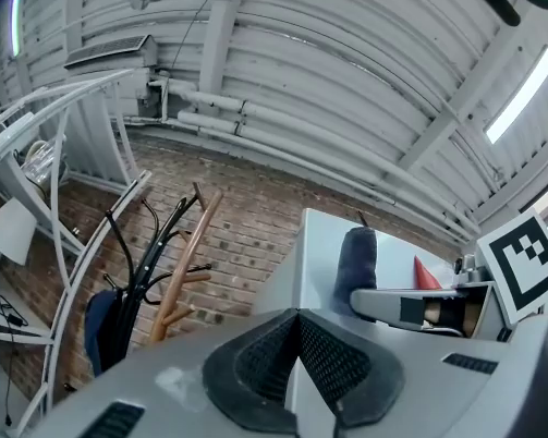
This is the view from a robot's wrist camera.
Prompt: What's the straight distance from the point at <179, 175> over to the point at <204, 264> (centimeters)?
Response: It comes to 66 cm.

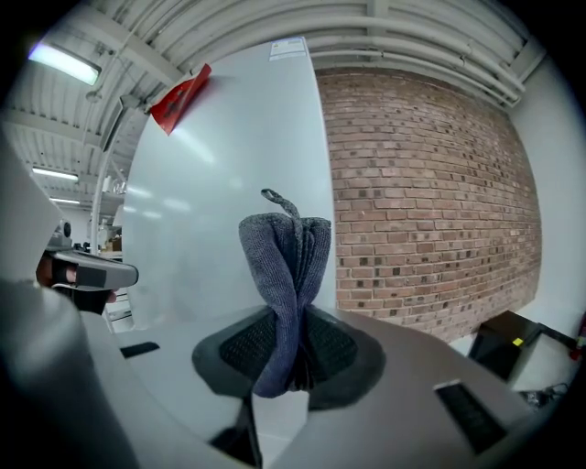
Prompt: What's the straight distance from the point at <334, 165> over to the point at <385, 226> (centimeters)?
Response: It comes to 42 cm.

